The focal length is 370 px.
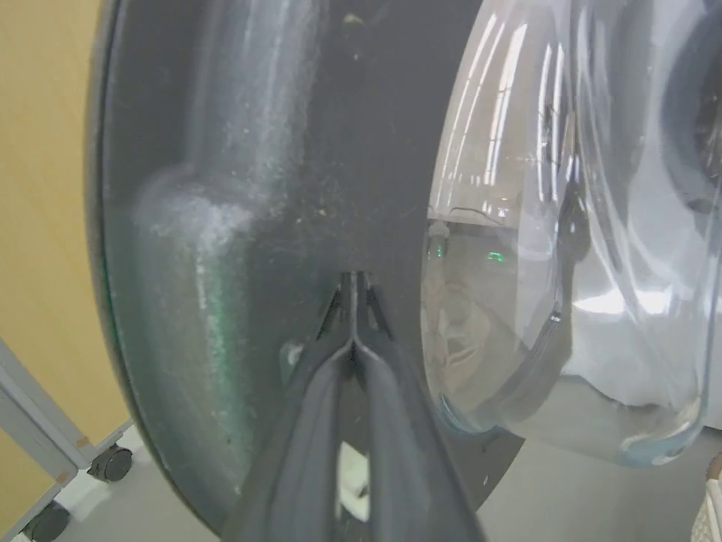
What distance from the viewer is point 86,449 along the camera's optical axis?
54.1cm

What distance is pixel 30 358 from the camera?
1.465 ft

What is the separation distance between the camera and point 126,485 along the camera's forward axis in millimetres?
601

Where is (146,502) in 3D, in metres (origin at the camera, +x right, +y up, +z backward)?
(-0.340, -0.366, -0.571)

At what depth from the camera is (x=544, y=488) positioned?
1.755 feet

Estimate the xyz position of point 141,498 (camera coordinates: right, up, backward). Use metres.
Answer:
(-0.353, -0.364, -0.578)

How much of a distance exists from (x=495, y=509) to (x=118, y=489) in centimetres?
60.0

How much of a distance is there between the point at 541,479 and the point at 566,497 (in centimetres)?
3.8

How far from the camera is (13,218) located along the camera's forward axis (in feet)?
1.262

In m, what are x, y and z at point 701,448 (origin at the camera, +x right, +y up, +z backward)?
(0.498, -0.260, -0.516)

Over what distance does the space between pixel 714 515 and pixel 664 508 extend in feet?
0.552

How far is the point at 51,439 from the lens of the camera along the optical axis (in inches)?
19.70

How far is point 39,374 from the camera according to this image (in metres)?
0.461

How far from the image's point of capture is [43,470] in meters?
0.503

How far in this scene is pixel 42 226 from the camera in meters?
0.408
